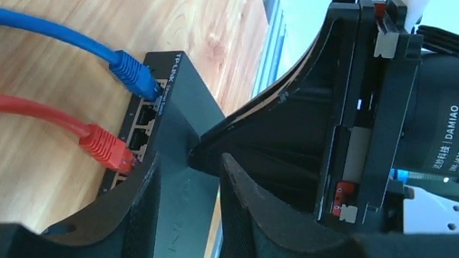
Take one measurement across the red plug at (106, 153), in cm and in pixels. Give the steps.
Actual span: about 1.4 cm
Opposite edges: (100, 163), (116, 137)
Span in pixels = sqrt((116 - 100)^2 + (163 - 137)^2) = 31 px
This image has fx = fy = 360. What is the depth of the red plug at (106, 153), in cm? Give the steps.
Distance from the camera = focal length * actual span / span in pixels = 360 * 1.4 / 31 = 16.3 cm
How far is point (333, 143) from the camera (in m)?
0.156
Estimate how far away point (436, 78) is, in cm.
14.1
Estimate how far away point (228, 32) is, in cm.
34.0
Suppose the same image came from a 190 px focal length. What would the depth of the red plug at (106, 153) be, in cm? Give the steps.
Distance from the camera = focal length * actual span / span in pixels = 190 * 1.4 / 31 = 8.6 cm
